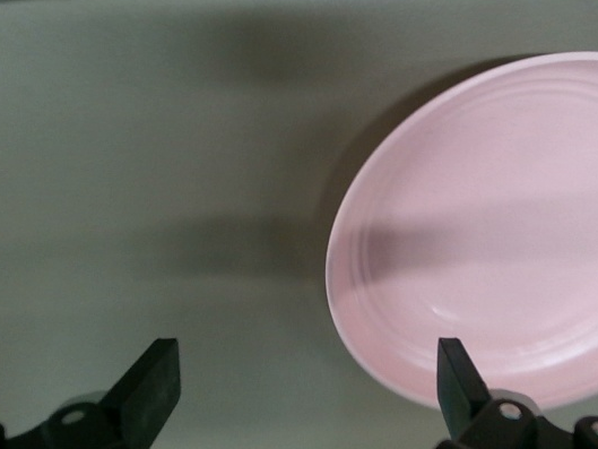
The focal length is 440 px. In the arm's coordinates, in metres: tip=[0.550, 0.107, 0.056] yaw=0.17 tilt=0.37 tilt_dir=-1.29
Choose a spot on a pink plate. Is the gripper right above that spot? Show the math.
Pink plate: pixel (518, 223)
Spot straight below the gripper: (310, 252)
Gap right in the image ≈ 0.101 m
Gap up in the image ≈ 0.015 m
Image right, in the arm's axes = (cos(yaw), sin(yaw)) = (cos(0.17), sin(0.17)) = (0.986, 0.169)
Image up, in the arm's axes = (-sin(yaw), cos(yaw)) = (-0.169, 0.986)
Move = gap right · image right + gap up · image up = 0.101 · (0.986, 0.169) + 0.015 · (-0.169, 0.986) = (0.097, 0.032) m
Goal = tip + move = (0.550, 0.107) + (0.097, 0.032) = (0.647, 0.139) m
Distance to move = √(0.097² + 0.032²) = 0.102 m
Lined up (within 0.02 m)? 0.102 ≥ 0.02, so no
